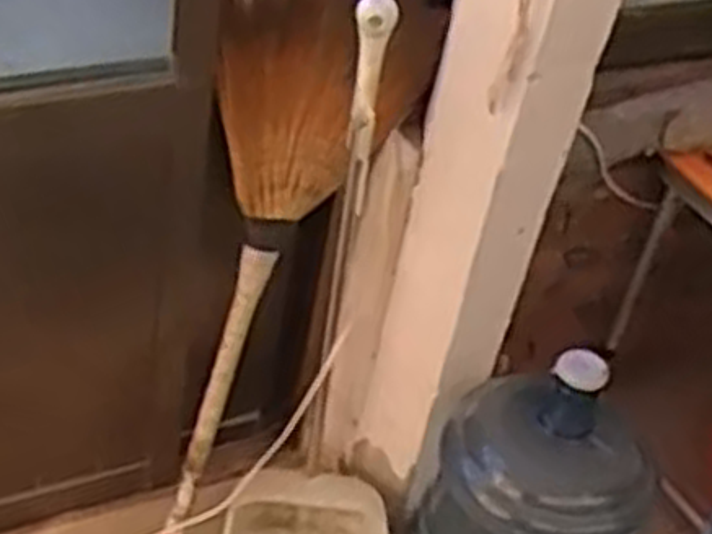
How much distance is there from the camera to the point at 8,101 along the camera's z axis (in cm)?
119.9

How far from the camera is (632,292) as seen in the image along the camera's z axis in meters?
1.738

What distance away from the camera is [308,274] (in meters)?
1.475

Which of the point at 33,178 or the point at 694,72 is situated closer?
the point at 33,178

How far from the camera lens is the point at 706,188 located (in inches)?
60.14

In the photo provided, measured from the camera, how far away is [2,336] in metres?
1.520

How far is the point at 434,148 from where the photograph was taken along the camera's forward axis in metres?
1.338

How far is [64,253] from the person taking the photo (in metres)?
1.464

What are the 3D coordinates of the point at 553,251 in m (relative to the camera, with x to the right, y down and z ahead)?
(0.259, -0.021, 1.597)

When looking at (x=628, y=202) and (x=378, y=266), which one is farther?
(x=628, y=202)

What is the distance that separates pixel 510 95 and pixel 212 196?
39.8 centimetres

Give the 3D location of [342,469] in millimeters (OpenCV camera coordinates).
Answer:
(-18, 275, 1626)

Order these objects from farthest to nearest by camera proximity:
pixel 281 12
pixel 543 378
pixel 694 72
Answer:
1. pixel 694 72
2. pixel 543 378
3. pixel 281 12

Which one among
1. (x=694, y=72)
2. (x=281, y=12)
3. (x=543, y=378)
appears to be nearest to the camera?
(x=281, y=12)

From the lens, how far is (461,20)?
123.9 cm

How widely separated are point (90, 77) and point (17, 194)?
0.210 m

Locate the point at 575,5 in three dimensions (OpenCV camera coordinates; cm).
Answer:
(21.0, -25.0, 115.7)

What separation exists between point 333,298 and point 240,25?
0.393 meters

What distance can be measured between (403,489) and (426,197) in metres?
0.444

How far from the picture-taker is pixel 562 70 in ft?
3.989

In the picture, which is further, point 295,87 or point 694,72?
point 694,72

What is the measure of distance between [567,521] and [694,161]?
500 mm

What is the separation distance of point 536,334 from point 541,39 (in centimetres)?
69.5
